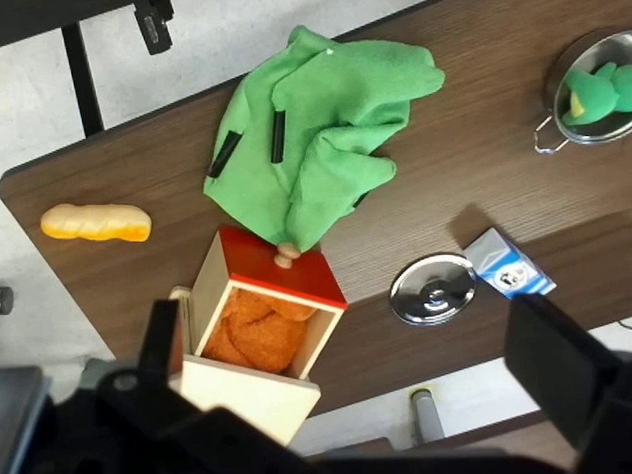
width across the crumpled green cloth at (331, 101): 214 millimeters
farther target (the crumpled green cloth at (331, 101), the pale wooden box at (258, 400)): The pale wooden box
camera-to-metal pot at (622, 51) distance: 510 millimeters
